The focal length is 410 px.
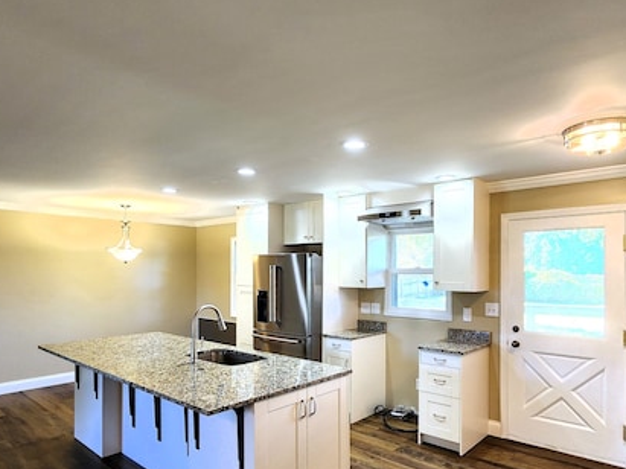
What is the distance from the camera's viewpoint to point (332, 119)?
89.9 inches

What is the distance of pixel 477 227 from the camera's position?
3.53m

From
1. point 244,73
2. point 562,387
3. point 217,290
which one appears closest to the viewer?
point 244,73

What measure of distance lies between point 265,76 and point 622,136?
6.18 feet

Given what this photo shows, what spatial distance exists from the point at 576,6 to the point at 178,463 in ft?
10.8

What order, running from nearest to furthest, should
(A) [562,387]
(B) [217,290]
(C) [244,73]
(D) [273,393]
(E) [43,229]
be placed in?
(C) [244,73]
(D) [273,393]
(A) [562,387]
(E) [43,229]
(B) [217,290]

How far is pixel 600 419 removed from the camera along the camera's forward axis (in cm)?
299

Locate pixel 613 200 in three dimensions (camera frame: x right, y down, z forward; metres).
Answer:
(2.36, -0.26, 3.10)

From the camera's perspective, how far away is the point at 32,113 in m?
2.33

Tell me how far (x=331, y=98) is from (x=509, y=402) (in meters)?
3.09

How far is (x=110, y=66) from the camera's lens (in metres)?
1.78

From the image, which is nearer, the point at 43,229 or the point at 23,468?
the point at 23,468

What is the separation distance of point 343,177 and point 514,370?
228 centimetres

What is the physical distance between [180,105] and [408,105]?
112 centimetres

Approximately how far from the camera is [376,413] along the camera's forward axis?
4.19m

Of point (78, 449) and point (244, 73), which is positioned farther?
point (78, 449)

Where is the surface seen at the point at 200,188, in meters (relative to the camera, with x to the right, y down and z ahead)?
(-1.08, -0.43, 4.19)

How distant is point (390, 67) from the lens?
66.9 inches

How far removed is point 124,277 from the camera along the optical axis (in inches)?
249

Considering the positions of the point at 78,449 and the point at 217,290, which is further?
the point at 217,290

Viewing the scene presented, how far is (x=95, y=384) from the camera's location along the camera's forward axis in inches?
139

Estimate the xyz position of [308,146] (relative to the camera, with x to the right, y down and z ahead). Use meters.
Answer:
(-0.01, -0.56, 2.77)

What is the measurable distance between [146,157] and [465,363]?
296cm
